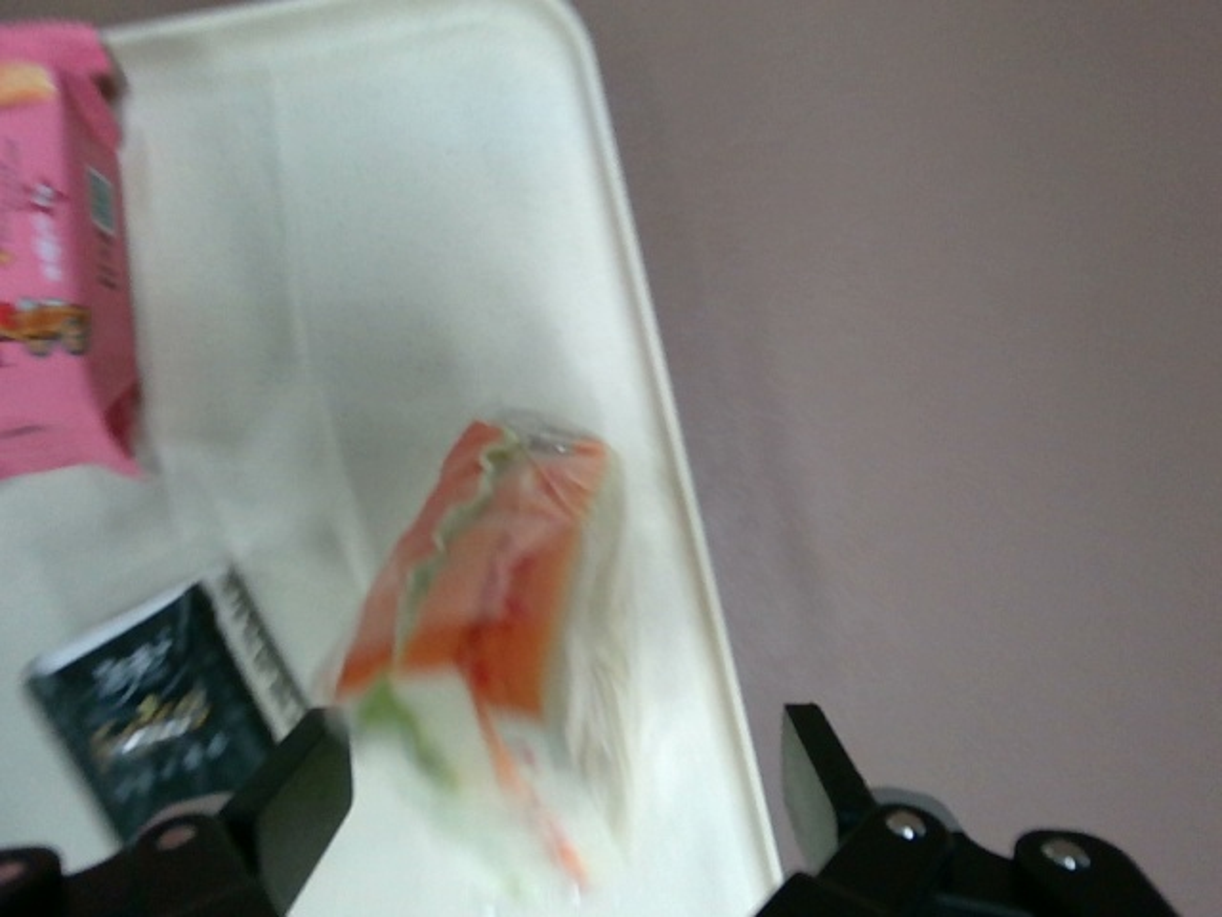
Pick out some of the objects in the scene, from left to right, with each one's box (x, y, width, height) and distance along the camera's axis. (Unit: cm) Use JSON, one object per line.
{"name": "pink snack package", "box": [0, 21, 139, 457], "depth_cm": 18.8}
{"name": "white tray", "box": [0, 0, 779, 917], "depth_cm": 22.6}
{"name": "black packet", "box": [27, 571, 279, 271], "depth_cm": 20.0}
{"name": "wrapped sandwich", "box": [334, 422, 296, 463], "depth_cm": 13.7}

